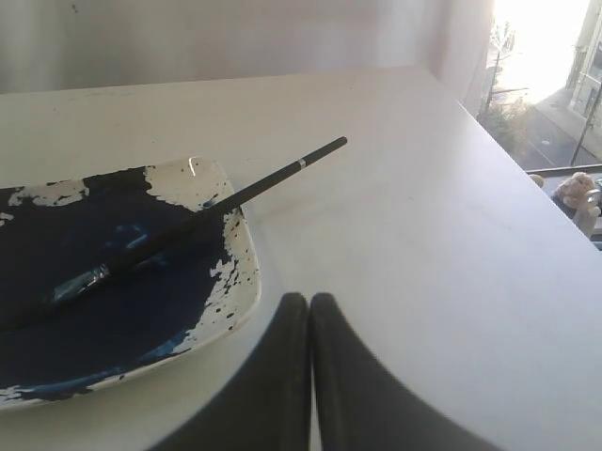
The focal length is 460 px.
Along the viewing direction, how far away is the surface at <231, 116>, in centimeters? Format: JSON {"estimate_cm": 59.1}
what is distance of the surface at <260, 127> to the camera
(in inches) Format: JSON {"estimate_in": 22.2}
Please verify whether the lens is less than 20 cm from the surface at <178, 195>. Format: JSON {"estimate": false}
